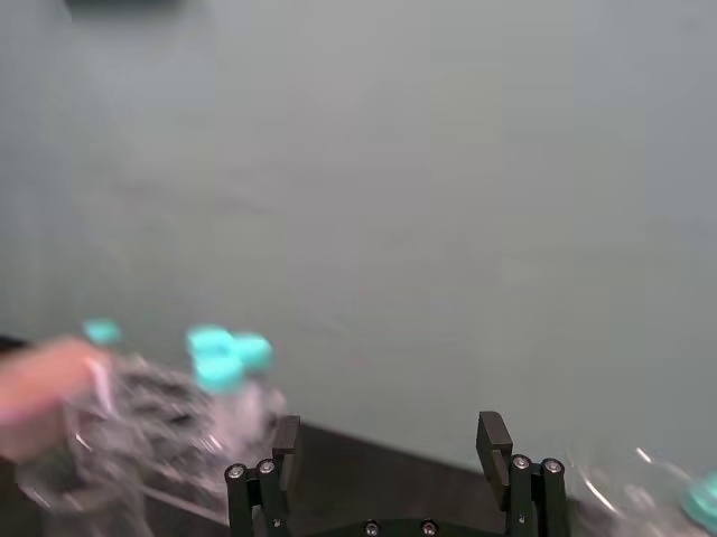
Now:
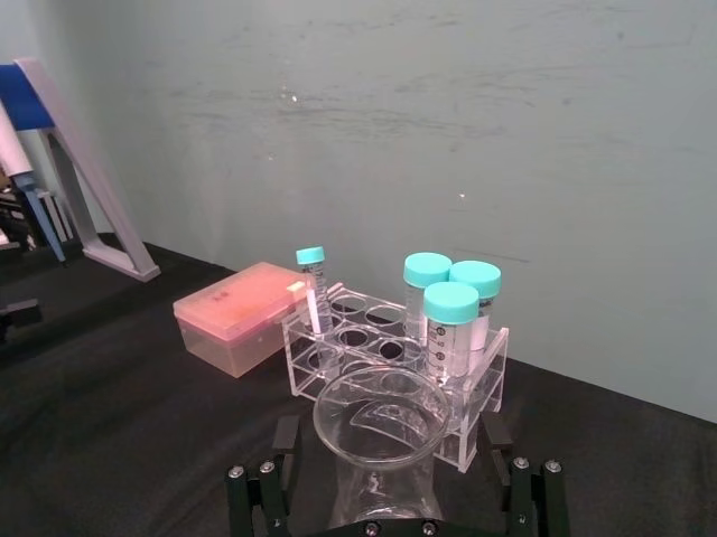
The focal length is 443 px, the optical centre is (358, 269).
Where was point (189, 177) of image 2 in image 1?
[3, 243]
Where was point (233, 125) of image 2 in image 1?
[60, 194]
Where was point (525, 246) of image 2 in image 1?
[339, 320]
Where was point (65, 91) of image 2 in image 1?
out of view
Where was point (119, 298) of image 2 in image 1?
out of view
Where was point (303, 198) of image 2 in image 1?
[133, 271]
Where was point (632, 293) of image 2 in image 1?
[423, 359]
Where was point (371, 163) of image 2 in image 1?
[202, 241]
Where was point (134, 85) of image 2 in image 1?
out of view
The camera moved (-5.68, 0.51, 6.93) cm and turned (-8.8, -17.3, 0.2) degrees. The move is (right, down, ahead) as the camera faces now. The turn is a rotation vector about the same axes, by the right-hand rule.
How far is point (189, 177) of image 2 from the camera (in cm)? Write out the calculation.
Same point in image 1: (3, 243)
Lens distortion: small
With the camera's turn undone = (3, 243) rotated by (8.8, 17.3, -0.2) degrees = (180, 184)
Disparity in x = 180 - 189 = -9 px, too small to triangulate
Estimated depth ≈ 106.0 cm
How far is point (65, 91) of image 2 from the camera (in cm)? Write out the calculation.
Same point in image 1: out of view, so can't triangulate
Estimated depth ≈ 124.2 cm
